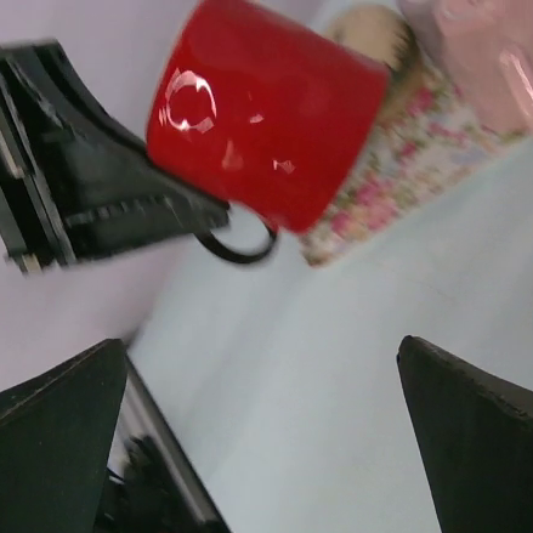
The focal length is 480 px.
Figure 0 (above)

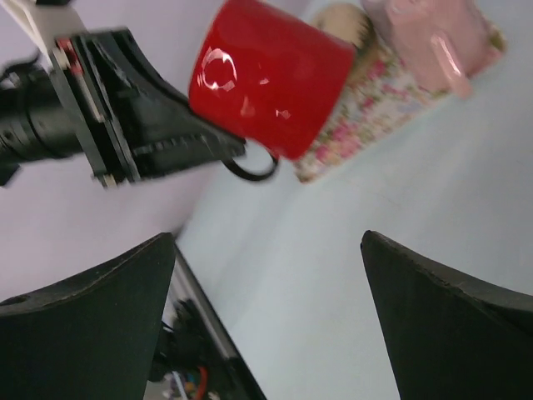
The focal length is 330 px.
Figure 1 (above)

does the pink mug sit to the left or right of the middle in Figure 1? Right
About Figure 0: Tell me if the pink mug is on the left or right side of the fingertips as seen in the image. Right
